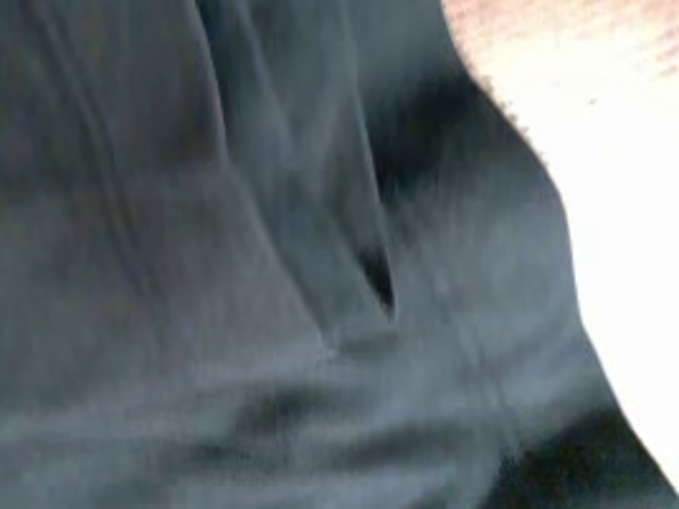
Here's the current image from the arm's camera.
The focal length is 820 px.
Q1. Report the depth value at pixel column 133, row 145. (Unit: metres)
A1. 0.136

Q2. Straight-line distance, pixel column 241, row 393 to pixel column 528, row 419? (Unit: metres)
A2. 0.060

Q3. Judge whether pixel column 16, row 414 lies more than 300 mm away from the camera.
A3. nope

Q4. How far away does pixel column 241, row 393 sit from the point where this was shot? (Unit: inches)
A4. 6.3

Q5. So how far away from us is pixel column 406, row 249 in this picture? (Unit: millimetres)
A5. 153

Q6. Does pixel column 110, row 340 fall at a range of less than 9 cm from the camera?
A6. nope

